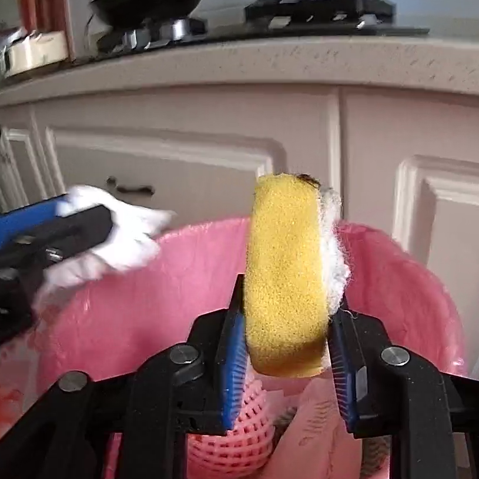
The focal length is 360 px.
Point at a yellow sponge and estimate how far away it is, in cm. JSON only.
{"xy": [285, 274], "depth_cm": 10.1}
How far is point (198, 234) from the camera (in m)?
0.28
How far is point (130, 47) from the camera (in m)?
0.56
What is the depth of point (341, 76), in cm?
29.5
